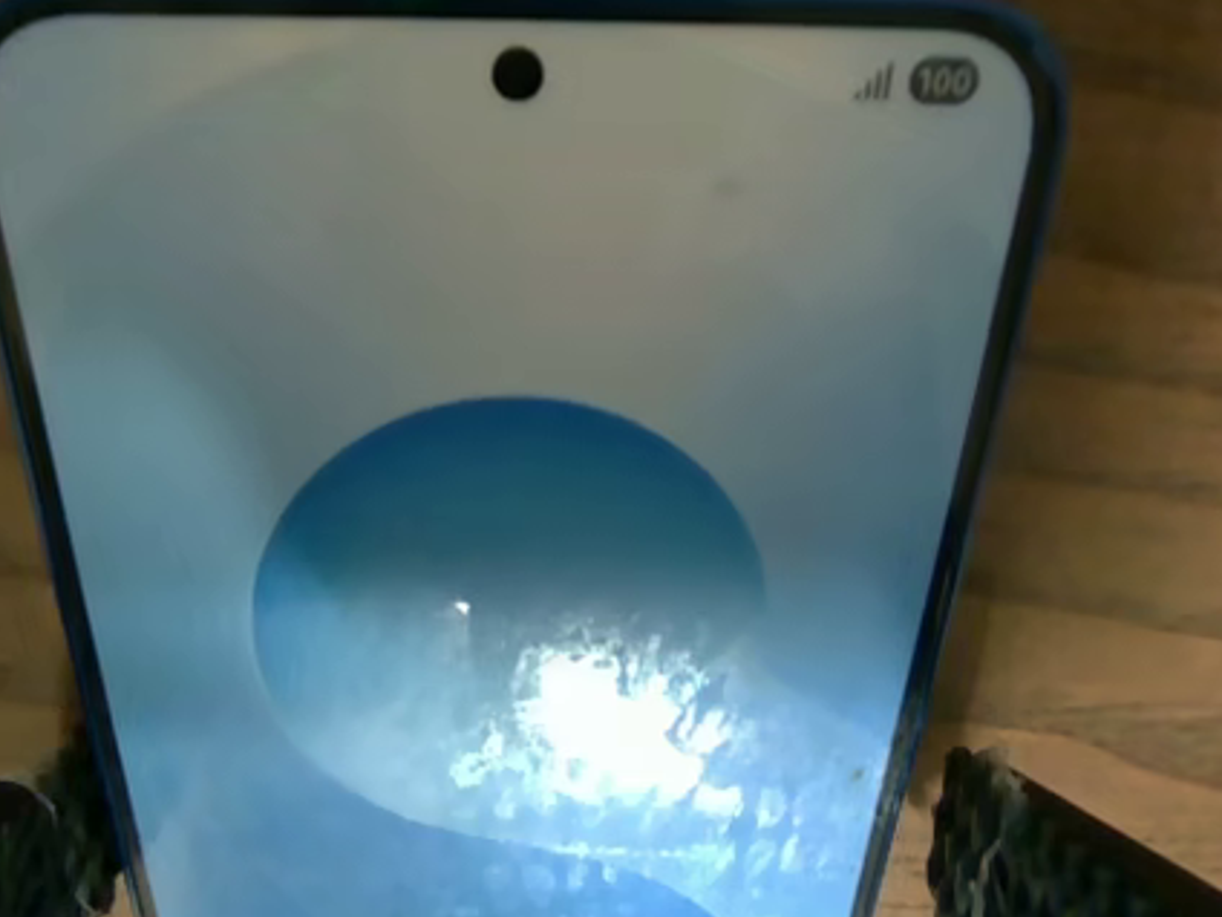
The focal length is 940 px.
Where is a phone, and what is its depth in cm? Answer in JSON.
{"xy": [508, 278], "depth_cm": 6.9}
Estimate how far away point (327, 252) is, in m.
0.07
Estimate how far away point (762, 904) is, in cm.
9.6
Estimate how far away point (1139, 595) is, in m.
0.09
